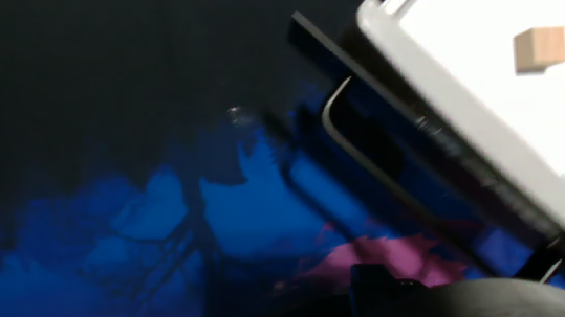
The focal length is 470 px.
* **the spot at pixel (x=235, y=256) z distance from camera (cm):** 35.7
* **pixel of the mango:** No mango visible.
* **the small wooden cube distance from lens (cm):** 25.8
